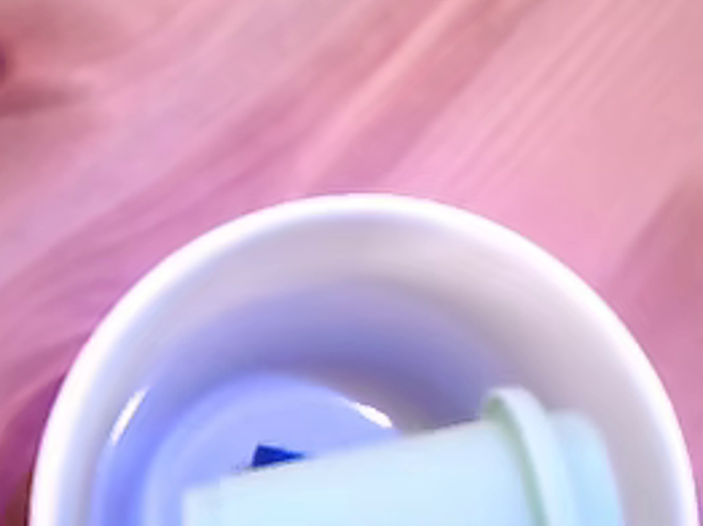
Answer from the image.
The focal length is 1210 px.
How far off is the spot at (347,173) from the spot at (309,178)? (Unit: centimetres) 0.8
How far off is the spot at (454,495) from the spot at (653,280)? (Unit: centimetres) 14.5
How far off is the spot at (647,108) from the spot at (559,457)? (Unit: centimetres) 16.1
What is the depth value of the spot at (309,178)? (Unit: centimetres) 24.2
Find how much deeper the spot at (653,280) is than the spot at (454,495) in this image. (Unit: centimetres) 13.4
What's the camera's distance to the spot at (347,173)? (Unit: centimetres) 24.3
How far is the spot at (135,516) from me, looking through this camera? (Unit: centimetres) 20.0
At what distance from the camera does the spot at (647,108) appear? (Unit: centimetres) 25.8
